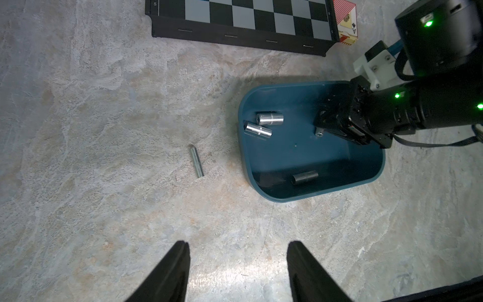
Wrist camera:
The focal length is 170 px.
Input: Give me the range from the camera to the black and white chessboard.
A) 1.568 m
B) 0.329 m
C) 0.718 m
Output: B
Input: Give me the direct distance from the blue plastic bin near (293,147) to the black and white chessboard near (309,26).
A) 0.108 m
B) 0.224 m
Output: B
